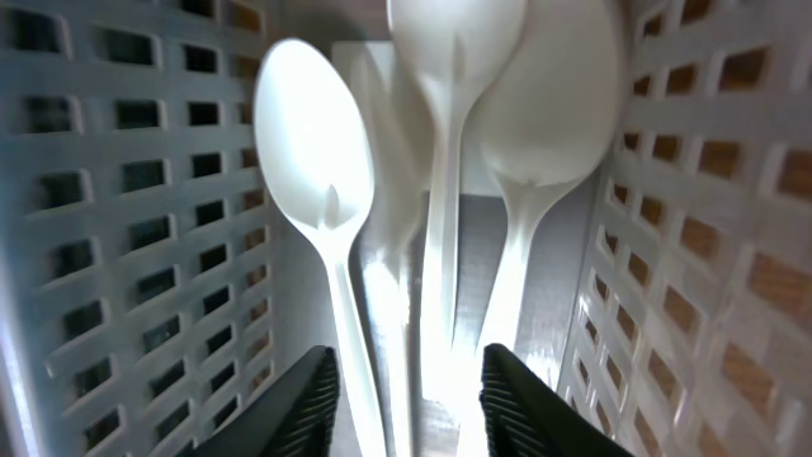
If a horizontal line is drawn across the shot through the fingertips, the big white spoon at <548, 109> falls above it.
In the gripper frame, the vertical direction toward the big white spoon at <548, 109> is up.
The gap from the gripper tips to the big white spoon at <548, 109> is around 8 cm.
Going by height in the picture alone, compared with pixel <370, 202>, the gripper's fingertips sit lower.
